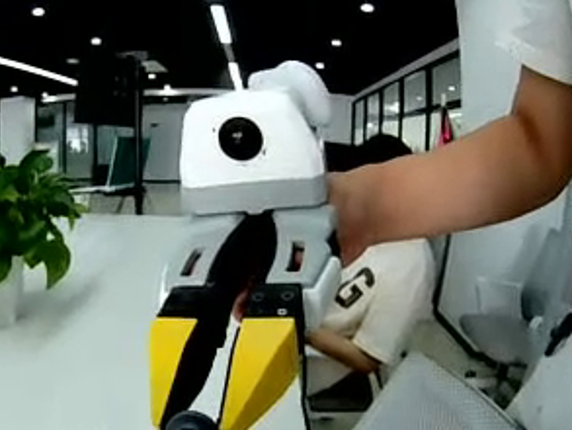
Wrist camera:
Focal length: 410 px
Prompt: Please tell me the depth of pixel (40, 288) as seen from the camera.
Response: about 77.9 centimeters

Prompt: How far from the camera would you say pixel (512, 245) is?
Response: about 217.5 centimeters

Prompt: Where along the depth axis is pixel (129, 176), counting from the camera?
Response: about 193.2 centimeters

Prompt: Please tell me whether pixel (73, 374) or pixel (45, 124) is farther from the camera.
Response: pixel (45, 124)

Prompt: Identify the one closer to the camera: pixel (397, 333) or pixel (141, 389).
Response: pixel (141, 389)

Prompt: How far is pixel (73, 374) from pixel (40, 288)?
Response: about 40.1 centimeters

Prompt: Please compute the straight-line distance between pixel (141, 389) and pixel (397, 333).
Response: about 65.7 centimeters

